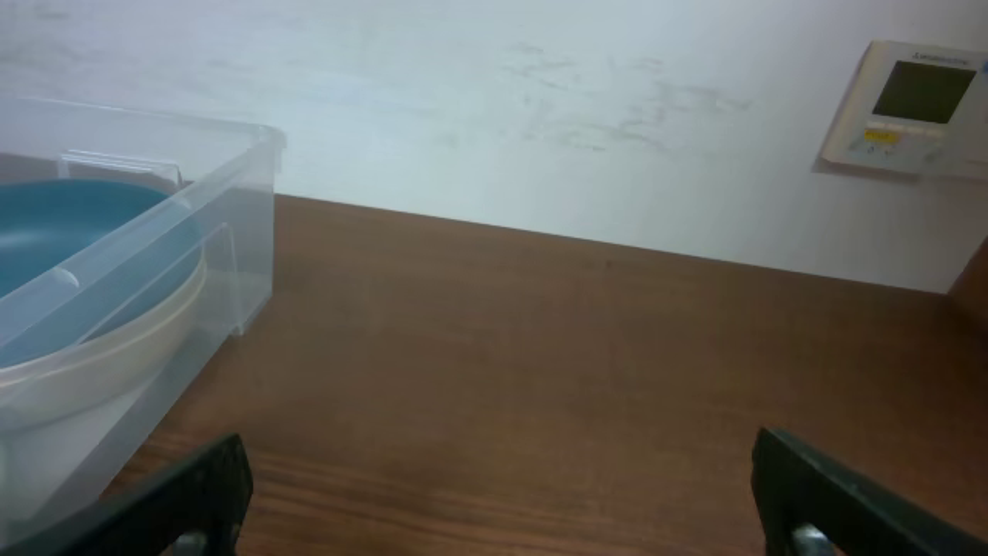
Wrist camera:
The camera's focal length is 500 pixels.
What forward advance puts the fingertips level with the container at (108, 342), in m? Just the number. 0.138
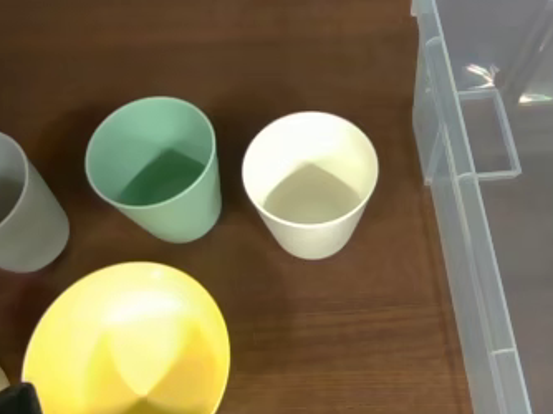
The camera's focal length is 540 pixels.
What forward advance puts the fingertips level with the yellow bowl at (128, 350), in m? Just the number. 0.206
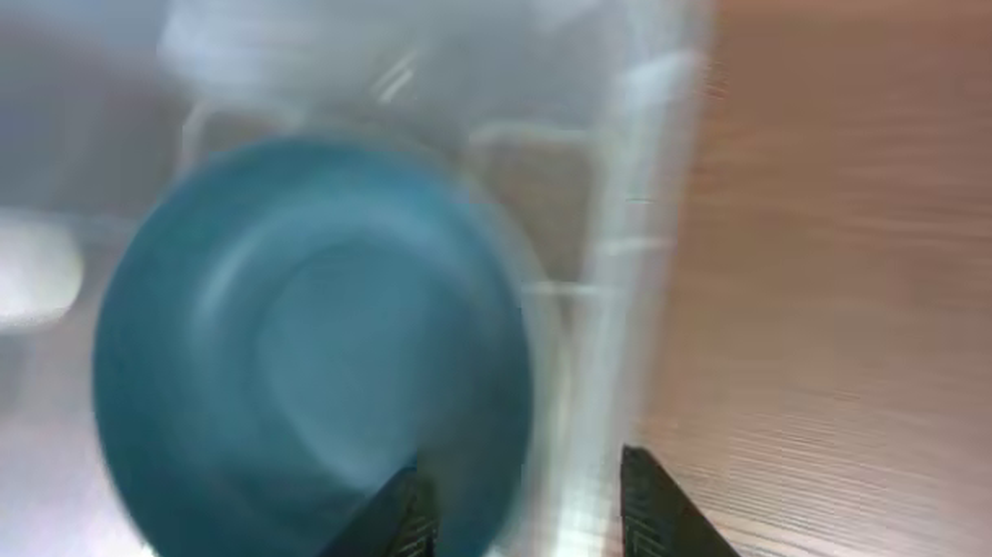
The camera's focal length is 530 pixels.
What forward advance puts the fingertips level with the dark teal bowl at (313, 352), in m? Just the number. 0.151
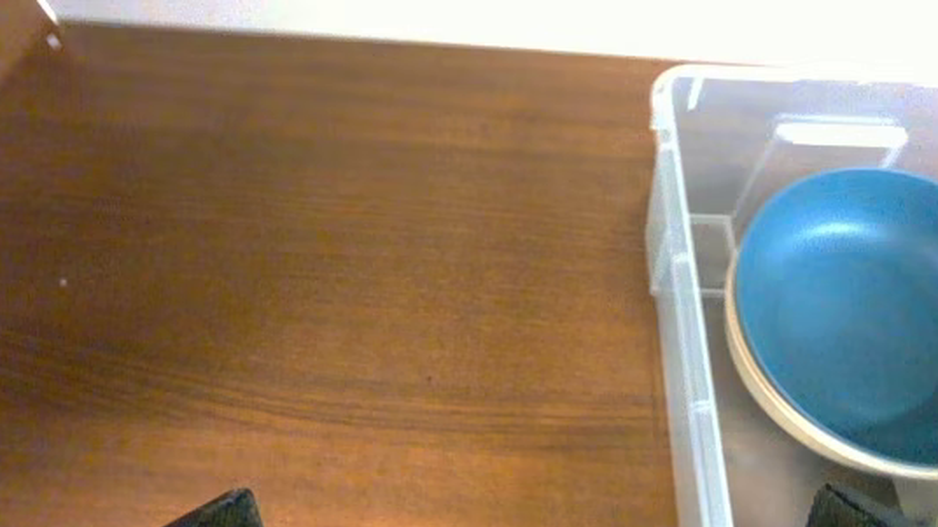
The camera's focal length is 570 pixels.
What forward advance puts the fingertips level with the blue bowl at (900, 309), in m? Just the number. 0.291
